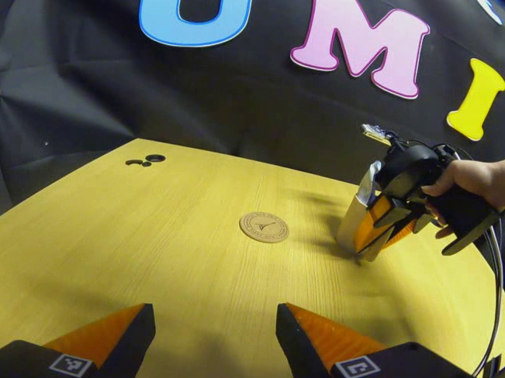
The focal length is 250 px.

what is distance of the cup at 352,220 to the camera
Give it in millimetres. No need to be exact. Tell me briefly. 395 mm, roughly.
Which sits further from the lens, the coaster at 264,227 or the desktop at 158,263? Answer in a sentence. I'd go with the coaster.
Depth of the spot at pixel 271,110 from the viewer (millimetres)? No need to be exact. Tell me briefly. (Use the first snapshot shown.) 609 mm.
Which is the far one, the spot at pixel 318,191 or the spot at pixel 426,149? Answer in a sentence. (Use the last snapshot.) The spot at pixel 318,191 is deeper.
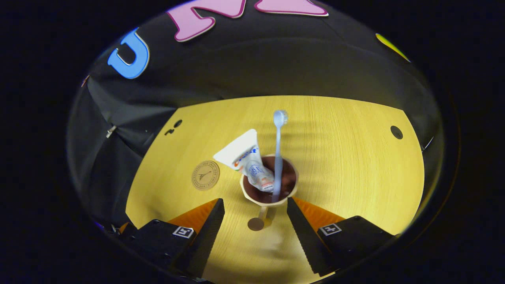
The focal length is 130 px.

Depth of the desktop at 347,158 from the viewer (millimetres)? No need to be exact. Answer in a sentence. The depth is 218 mm.
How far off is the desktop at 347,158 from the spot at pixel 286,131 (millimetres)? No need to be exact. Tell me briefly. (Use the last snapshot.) 170 mm or so.
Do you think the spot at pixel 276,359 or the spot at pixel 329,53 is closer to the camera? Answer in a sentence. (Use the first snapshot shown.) That would be the spot at pixel 276,359.
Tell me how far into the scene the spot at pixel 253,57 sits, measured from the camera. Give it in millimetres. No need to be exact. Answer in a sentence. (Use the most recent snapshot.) It's about 251 mm away.
